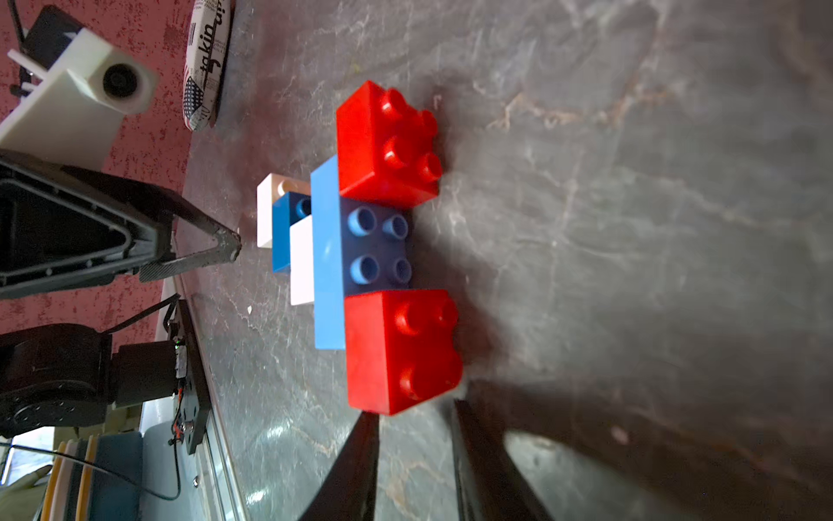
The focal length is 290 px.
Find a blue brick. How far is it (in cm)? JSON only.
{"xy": [290, 209], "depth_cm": 13.5}
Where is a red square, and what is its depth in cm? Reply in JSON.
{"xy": [403, 359], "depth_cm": 8.4}
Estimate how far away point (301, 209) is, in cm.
13.6
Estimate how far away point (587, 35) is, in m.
0.080
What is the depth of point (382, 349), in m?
0.081
